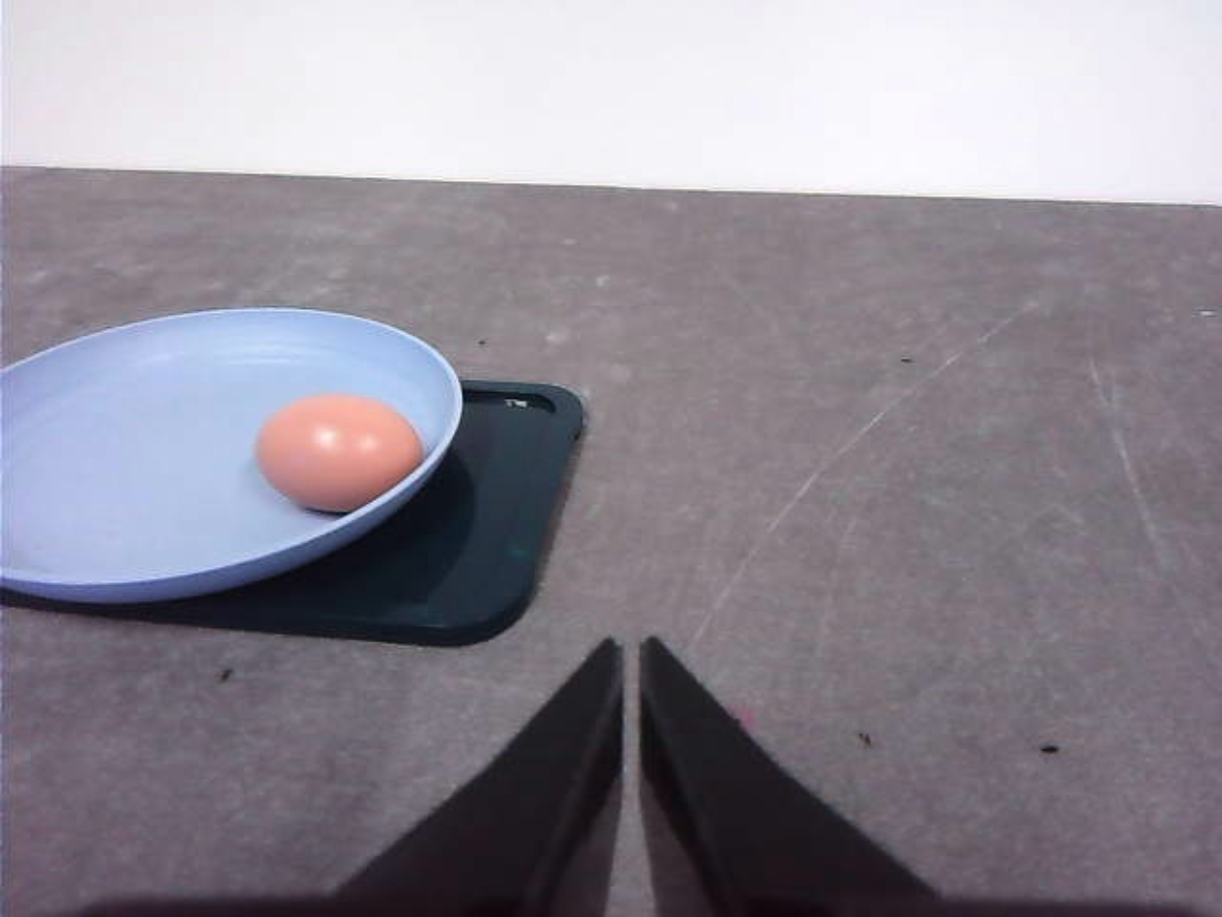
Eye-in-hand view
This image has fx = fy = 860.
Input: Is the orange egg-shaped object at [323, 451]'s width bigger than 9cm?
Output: no
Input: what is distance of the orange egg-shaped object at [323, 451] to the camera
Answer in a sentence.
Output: From the viewpoint of this photo, the orange egg-shaped object at [323, 451] is 30.3cm away.
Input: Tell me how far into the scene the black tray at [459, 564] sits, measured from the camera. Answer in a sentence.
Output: The distance from the camera to the black tray at [459, 564] comes out to 30.7cm.
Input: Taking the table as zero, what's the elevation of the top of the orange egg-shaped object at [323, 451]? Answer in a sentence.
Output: The top of the orange egg-shaped object at [323, 451] is 4.8cm above the table.
